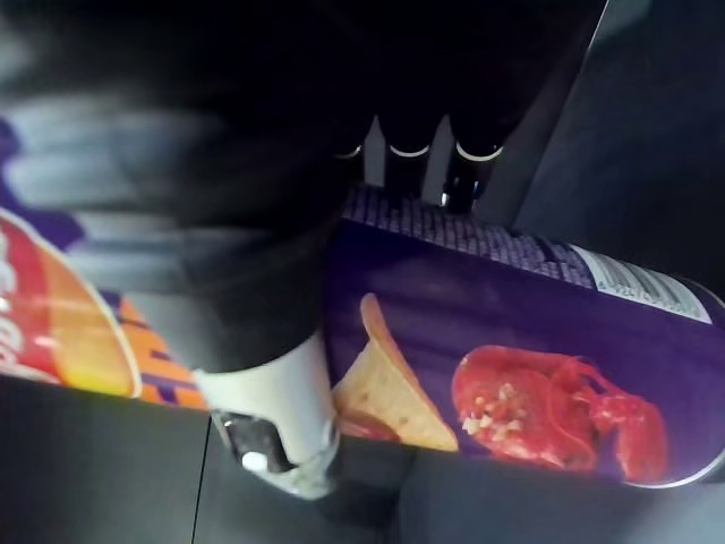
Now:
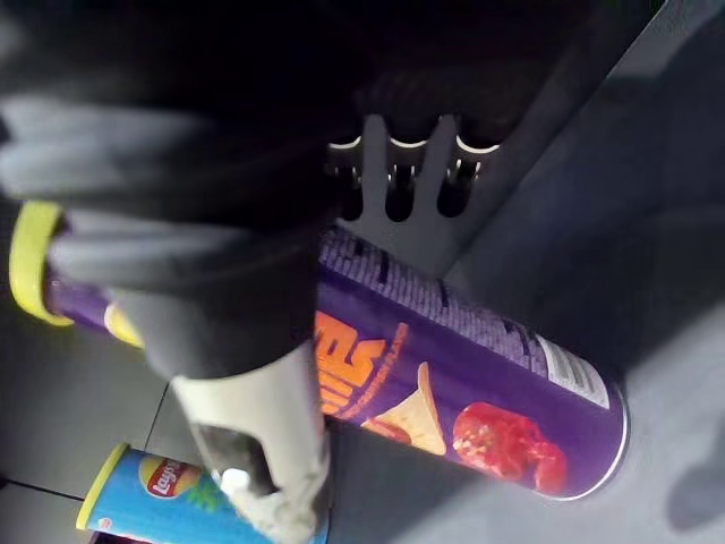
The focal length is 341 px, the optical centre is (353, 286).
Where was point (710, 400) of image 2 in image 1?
out of view
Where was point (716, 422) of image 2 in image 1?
out of view
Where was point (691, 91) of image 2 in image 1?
out of view
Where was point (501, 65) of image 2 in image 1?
on the gripper
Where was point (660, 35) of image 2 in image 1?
out of view
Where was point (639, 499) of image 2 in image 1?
out of view
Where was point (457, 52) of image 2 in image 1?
on the gripper
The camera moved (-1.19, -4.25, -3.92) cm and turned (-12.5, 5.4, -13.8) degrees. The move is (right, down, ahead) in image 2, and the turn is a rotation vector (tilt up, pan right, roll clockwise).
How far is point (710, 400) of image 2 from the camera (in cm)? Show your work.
In image 1: out of view, so can't triangulate
Estimated depth ≈ 12.4 cm
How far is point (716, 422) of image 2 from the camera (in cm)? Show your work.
In image 1: out of view, so can't triangulate
Estimated depth ≈ 12.0 cm
